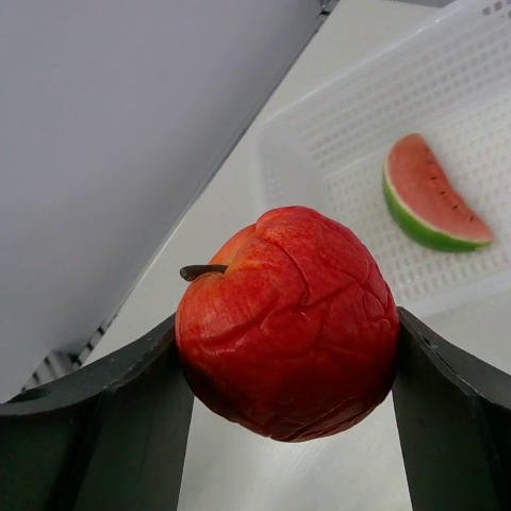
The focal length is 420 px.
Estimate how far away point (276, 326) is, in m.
0.097
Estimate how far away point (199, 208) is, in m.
0.598
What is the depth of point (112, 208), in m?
0.599
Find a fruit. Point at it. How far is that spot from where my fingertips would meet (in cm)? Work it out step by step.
Where the fingertips would meet: at (296, 315), depth: about 14.9 cm
Fruit: at (286, 335), depth: about 9.7 cm
Forward = object depth - fingertip depth = 9.7 - 14.9 = -5.2 cm
Right of the fingertips: about -0.1 cm
Down from the fingertips: about -0.2 cm
Total distance = sqrt(forward^2 + right^2 + down^2) = sqrt((-5.2)^2 + (-0.1)^2 + (-0.2)^2) = 5.2 cm
